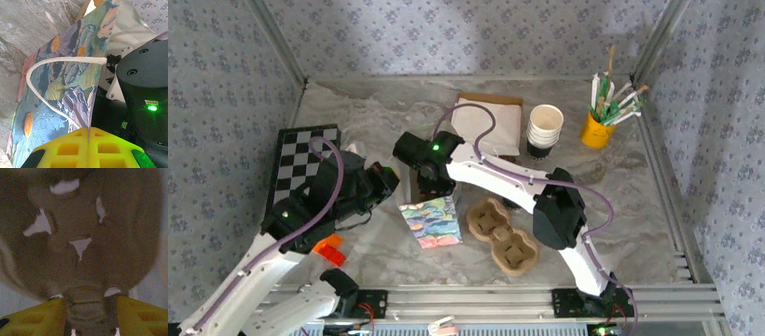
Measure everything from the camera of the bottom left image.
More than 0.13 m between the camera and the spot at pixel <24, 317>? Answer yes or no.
no
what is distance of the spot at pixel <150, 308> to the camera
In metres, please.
The camera is 0.071 m from the spot at pixel <150, 308>.
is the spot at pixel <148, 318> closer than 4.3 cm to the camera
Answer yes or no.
no
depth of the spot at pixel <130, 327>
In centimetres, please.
Approximately 6.4 cm.
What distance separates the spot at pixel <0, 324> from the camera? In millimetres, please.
Somewhere near 62 mm.
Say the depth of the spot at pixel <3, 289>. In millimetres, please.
225 mm, roughly.
